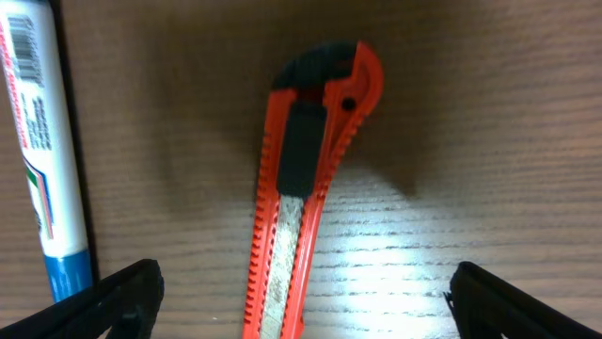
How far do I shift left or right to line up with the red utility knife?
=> 0.9 centimetres to the right
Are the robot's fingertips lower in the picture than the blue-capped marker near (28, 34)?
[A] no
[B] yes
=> [B] yes
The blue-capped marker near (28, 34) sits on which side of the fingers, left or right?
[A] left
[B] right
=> [A] left
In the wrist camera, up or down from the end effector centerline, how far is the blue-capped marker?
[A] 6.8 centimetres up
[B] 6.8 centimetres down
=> [A] 6.8 centimetres up
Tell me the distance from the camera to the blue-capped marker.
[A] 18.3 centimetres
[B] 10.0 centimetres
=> [B] 10.0 centimetres
